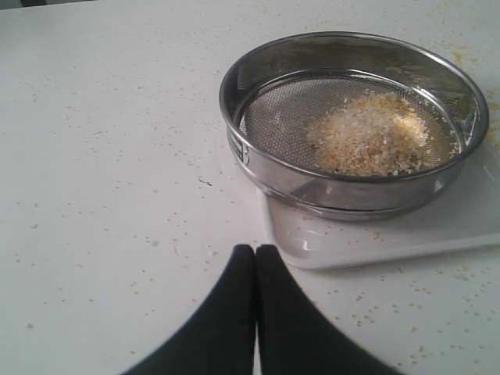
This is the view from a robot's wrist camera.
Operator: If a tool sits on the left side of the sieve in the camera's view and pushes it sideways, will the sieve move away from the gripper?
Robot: Yes.
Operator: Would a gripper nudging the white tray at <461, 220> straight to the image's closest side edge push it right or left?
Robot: Right.
